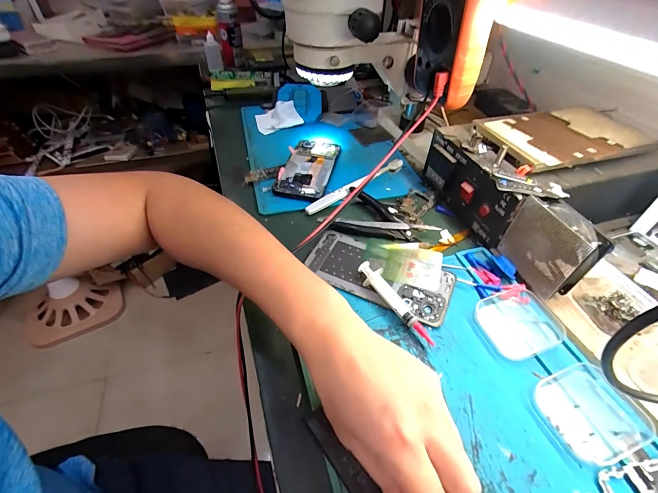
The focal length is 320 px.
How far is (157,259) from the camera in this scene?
1291 mm

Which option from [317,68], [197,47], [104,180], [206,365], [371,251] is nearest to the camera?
[104,180]

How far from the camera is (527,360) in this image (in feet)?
0.969

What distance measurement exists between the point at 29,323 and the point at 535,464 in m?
1.458

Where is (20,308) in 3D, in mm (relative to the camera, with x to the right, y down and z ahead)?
(-1058, 213, 1113)

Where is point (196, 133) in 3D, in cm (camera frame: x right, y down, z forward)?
(-46.3, -39.5, 113.4)

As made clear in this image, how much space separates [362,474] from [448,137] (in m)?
0.384

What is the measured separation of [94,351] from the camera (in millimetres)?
1096

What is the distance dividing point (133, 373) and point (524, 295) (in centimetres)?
115.6

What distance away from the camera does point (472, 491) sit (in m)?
0.186

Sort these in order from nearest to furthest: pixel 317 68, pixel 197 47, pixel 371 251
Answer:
pixel 371 251 → pixel 317 68 → pixel 197 47

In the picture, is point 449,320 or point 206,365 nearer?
point 449,320

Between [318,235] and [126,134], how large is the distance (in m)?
0.962

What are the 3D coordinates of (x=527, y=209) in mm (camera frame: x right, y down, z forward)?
(206, -38, 337)

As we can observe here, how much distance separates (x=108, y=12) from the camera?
1.066 m

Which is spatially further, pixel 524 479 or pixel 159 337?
pixel 159 337

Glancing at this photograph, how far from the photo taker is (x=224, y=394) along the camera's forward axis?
1.034 m

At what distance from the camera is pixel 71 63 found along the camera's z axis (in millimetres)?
751

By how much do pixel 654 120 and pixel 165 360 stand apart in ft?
4.365

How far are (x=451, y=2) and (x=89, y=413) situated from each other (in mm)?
1275

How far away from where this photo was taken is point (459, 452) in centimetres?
19.2

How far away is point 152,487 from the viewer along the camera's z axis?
0.399 m

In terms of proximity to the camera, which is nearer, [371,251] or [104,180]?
[104,180]
